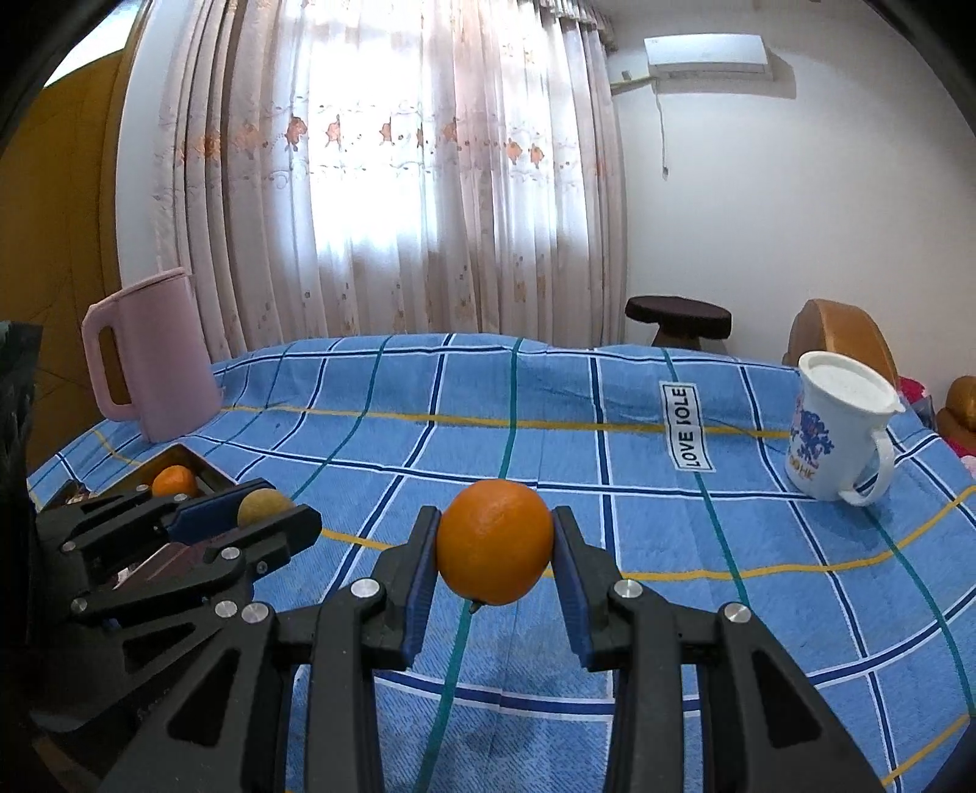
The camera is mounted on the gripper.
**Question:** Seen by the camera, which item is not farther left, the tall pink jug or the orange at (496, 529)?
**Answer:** the orange

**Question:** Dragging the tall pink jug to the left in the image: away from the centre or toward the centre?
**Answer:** away from the centre

